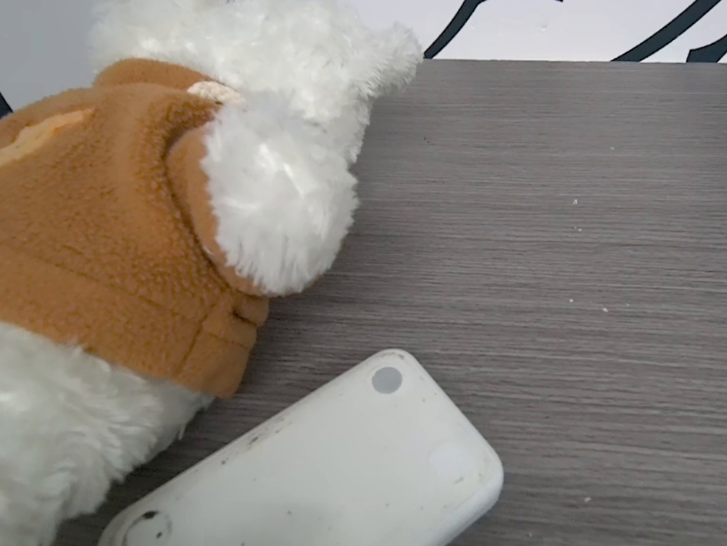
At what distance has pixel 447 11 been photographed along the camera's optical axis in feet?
1.335

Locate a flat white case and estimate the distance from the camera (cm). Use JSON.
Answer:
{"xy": [301, 510], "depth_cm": 14.8}

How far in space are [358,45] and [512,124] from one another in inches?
6.04

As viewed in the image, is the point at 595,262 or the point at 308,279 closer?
the point at 308,279

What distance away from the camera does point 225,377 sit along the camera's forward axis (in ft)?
0.558

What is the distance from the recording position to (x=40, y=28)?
38.1cm

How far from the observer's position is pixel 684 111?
32.7cm

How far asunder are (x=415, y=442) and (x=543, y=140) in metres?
0.230

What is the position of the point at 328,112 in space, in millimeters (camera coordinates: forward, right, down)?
(214, -12, -58)

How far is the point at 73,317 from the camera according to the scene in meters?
0.144

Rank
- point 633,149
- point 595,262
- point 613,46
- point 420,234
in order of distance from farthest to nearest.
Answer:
point 613,46
point 633,149
point 420,234
point 595,262

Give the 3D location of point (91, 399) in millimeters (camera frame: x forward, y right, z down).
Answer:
(139, -67, 31)

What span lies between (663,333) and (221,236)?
17.3 centimetres

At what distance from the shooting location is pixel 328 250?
0.140 metres

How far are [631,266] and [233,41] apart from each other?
18.9cm

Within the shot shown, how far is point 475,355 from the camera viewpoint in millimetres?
206

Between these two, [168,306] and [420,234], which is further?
[420,234]

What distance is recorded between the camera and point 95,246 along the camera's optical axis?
0.151 metres
